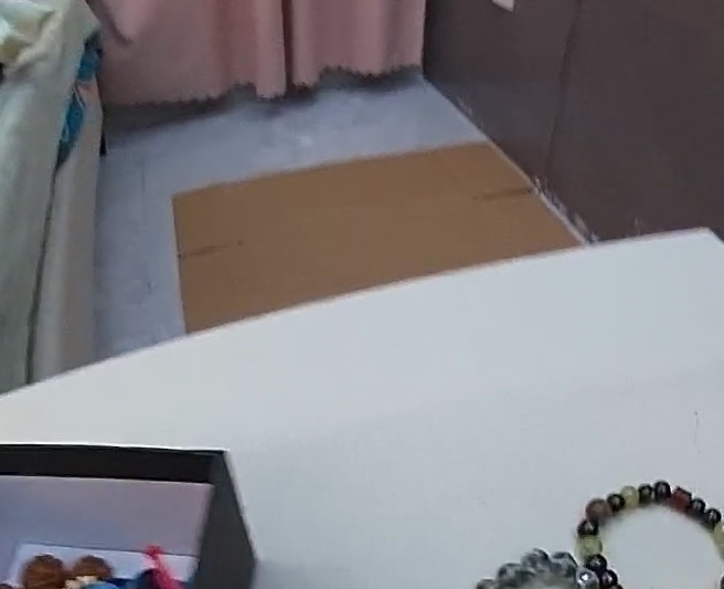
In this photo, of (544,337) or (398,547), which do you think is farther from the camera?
(544,337)

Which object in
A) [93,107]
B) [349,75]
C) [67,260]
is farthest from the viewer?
[349,75]

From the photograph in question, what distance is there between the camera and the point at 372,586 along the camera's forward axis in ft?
0.693

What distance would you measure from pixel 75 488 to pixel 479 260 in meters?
0.960

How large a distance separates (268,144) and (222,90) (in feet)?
0.855

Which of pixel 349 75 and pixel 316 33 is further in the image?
pixel 349 75

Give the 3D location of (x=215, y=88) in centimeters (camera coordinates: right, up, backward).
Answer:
(-37.0, 52.9, -163.4)

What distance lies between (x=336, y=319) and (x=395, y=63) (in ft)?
4.975

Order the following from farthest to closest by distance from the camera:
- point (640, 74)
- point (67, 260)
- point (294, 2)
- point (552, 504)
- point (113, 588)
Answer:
point (294, 2), point (640, 74), point (67, 260), point (552, 504), point (113, 588)

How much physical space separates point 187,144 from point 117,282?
1.751 ft

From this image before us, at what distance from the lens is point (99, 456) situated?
194mm

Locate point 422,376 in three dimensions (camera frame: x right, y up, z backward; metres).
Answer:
(0.026, -0.035, -0.289)

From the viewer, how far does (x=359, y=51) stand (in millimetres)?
1648

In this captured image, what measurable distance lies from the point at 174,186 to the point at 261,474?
123.8 centimetres

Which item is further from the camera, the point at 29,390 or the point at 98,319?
the point at 98,319

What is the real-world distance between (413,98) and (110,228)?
803 mm

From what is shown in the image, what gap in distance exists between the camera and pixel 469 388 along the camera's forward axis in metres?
0.282

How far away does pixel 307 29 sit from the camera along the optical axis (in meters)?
1.557

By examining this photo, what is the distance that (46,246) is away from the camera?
74.3 centimetres

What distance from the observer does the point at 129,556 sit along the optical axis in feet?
0.713

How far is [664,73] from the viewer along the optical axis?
88.1cm

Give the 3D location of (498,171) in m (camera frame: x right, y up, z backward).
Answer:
(0.264, 0.258, -1.364)

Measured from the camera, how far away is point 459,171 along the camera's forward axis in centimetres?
136.5
